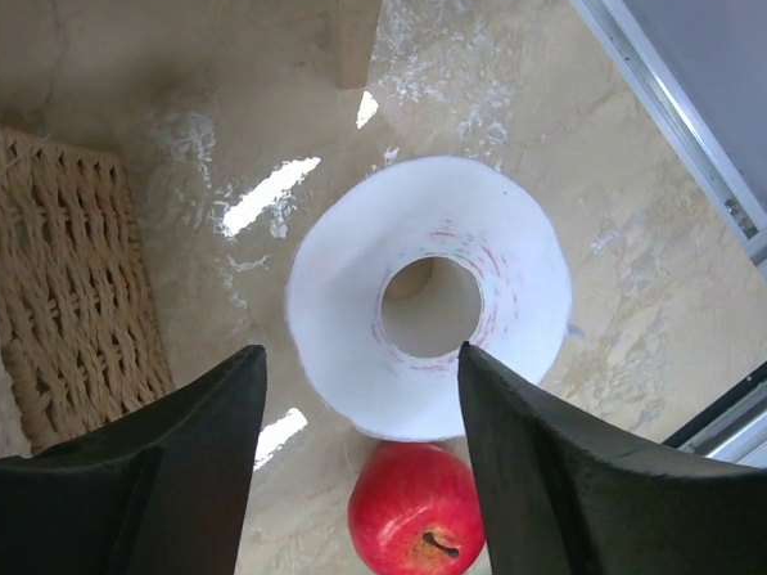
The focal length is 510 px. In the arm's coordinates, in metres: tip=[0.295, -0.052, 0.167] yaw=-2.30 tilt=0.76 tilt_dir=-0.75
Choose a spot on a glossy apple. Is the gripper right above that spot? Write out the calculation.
Glossy apple: at (414, 513)
Spot straight below the gripper: (360, 333)
Offset right in the image ≈ 0.027 m
Offset up in the image ≈ -0.106 m
Image right, in the arm's axes = (cos(yaw), sin(yaw)) = (cos(-2.30), sin(-2.30)) = (-0.666, -0.746)
Image up, in the arm's axes = (-sin(yaw), cos(yaw)) = (0.746, -0.666)
Move = offset right × image right + offset up × image up = 0.027 × (-0.666, -0.746) + (-0.106) × (0.746, -0.666) = (-0.097, 0.050) m
Goal = tip + move = (0.295, -0.052) + (-0.097, 0.050) = (0.198, -0.002) m
Length of the move = √((-0.097)² + 0.050²) = 0.109 m
Lined up (within 0.02 m)? 0.109 ≥ 0.02, so no
